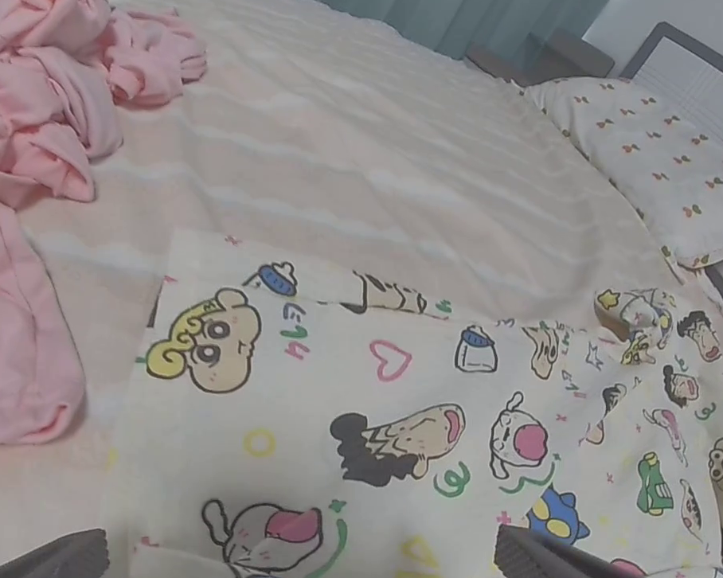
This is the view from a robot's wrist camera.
Query: From the surface at 329,147, how far is the surface at 41,529 (cm)? Digits only.
Result: 32.1
Query: Let me know the depth of the surface at 208,470. Use cm. Digits only.
Result: 12.3
Query: Range to the surface at 95,517 (cm)? Digits only.
Result: 10.4
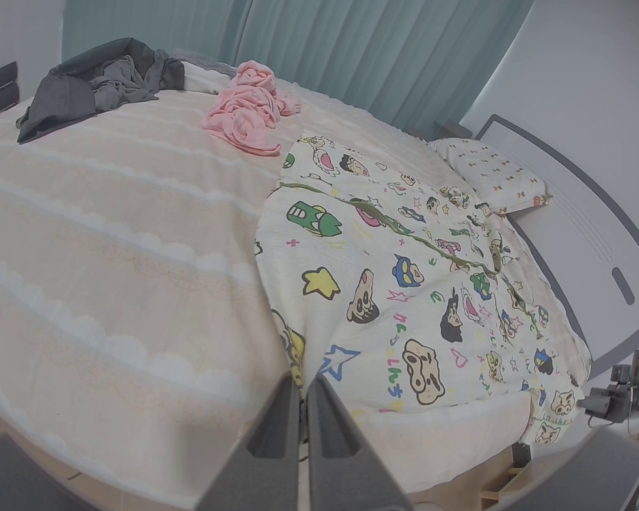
Query: From the surface at 487,198, how far is the surface at 483,265 (cm)? Digits only.
Result: 69.4
Query: Let me know the depth of the surface at 487,198. Use cm. Digits only.
Result: 77.7
Query: Range to the surface at 193,244 (cm)? Digits only.
Result: 14.8
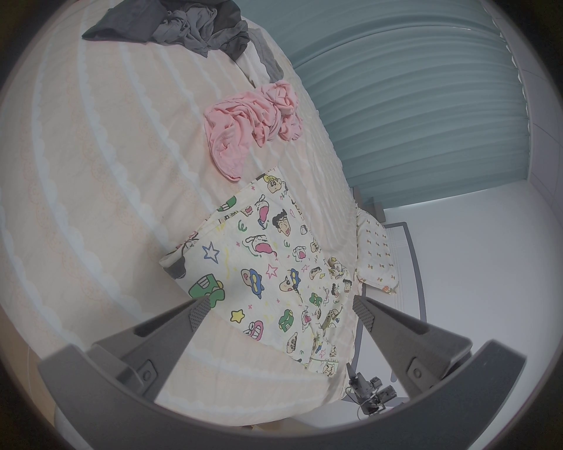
Query: From the surface at 146,288, how far is the surface at 360,218 (cm)? Digits only.
Result: 132.5
Query: Let me know the depth of the surface at 360,218. Use cm. Digits only.
Result: 116.8
Query: Range to the surface at 162,304 (cm)? Digits only.
Result: 12.6
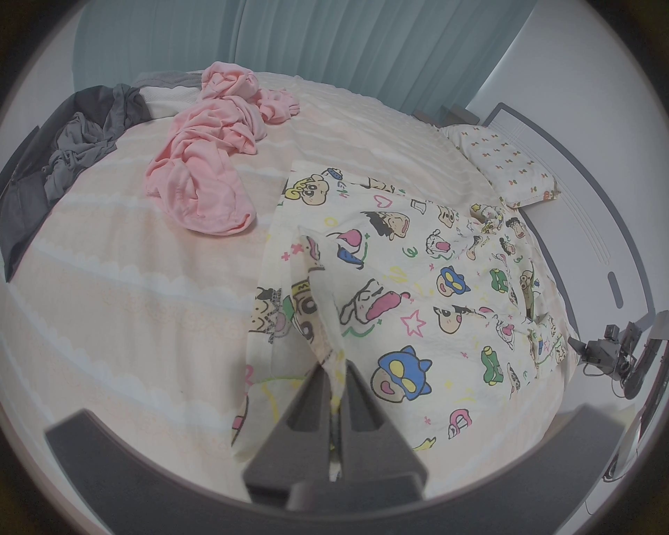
Query: From the surface at 375,348, how far is the surface at 478,301 (cm)? Digits only.
Result: 16.8
Query: Let me know the depth of the surface at 298,124. Use cm. Digits only.
Result: 28.7
Query: Range to the surface at 375,348 (cm)? Digits only.
Result: 11.6
